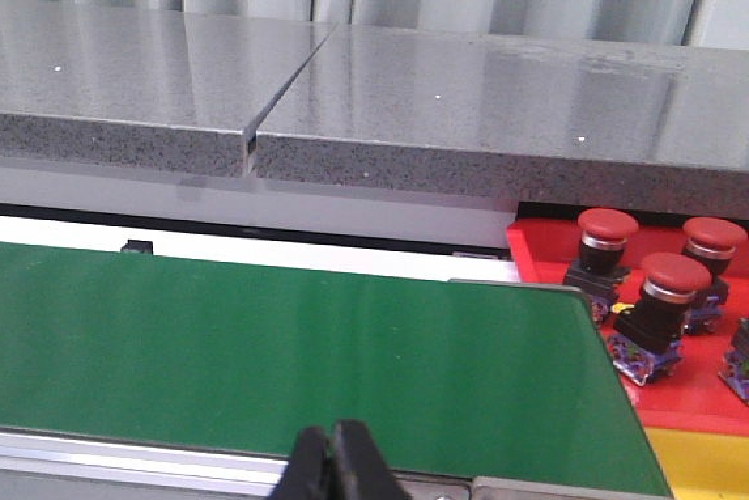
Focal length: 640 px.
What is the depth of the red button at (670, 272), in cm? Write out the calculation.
True size ≈ 3.5 cm
Edge pixels: (645, 272), (709, 272)
Size in the image = 709 - 645 = 64 px
Distance from the camera = focal length · true size / size in the image = 640 · 3.5 / 64 = 35.0 cm
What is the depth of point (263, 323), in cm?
32.7
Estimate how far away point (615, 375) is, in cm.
30.4
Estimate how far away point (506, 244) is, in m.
0.558
